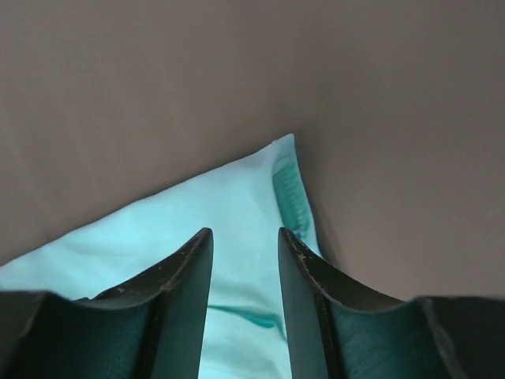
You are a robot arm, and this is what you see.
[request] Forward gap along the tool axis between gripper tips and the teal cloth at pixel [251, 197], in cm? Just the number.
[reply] 4.6
